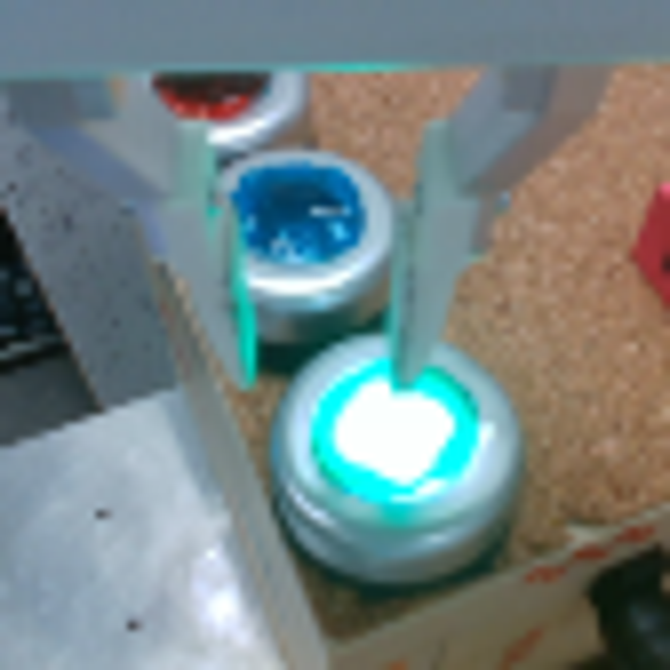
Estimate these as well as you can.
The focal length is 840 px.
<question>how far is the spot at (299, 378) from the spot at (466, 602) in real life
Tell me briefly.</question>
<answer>About 0.079 m.</answer>
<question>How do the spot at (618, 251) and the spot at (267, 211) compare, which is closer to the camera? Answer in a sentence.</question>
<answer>The spot at (267, 211) is closer to the camera.</answer>
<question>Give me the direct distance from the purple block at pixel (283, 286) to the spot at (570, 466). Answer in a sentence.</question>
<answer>No purple block in view, so I can't say.</answer>
